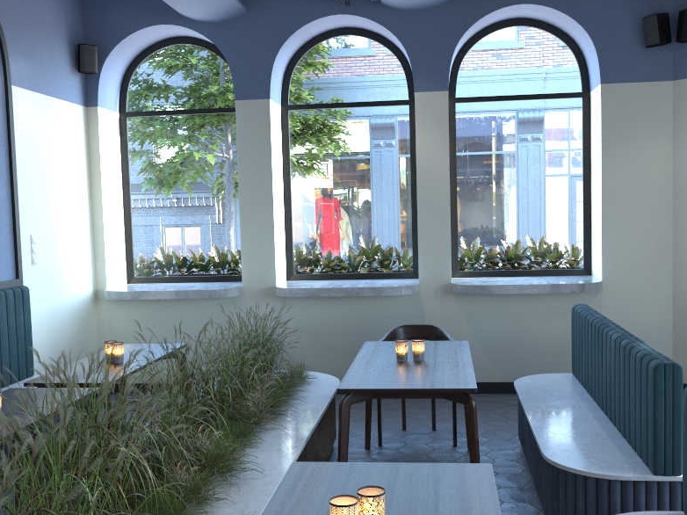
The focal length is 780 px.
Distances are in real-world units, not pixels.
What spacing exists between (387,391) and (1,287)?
3.33 meters

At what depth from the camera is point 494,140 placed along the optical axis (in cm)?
728

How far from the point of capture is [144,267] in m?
7.78

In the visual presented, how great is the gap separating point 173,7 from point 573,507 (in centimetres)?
522

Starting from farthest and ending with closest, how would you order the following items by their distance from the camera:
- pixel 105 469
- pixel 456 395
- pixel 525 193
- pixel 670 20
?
pixel 525 193, pixel 670 20, pixel 456 395, pixel 105 469

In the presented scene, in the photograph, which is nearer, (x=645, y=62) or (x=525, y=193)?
(x=645, y=62)

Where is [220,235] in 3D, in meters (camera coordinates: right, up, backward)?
(-1.21, 0.22, -7.66)

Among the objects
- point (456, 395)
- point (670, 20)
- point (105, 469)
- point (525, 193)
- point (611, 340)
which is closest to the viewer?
point (105, 469)

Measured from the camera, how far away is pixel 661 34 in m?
6.42

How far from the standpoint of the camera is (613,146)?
262 inches

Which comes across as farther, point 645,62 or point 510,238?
point 510,238

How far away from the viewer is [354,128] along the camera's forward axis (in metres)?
7.44

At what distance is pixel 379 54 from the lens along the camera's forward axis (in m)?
7.37

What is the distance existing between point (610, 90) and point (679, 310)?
1980 millimetres

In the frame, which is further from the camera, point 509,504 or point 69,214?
point 69,214

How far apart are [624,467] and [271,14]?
16.5 feet

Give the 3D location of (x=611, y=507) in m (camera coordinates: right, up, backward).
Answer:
(1.19, -1.12, -3.44)

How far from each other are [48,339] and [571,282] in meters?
4.39

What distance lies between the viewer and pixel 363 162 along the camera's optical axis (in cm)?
745

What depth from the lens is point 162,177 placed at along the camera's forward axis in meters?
7.70

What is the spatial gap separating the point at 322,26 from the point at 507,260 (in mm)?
2766

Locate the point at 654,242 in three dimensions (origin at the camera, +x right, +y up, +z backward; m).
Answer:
(2.68, 0.12, -6.67)

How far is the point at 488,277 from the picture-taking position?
7.33 m
